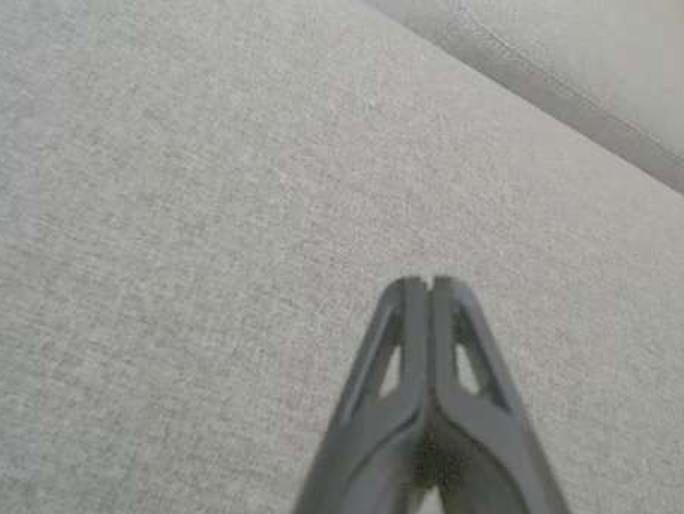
### How far from the camera would you say the point at 515,224 is?
About 0.311 metres

### Could you estimate how far the point at 208,480 is from the camera?
About 0.177 metres

### Which is farther out, the point at 428,65 or the point at 523,83?
The point at 523,83

### Distance of the point at 560,376 from the lens?
About 0.258 metres

### Estimate the distance from the camera to the point at 187,397.
About 0.187 metres

### Say whether the point at 316,201 is located less than 0.1 metres from the camera that shot this.
No

### Let me check the distance from the point at 316,201 to the point at 523,83.
About 0.434 metres

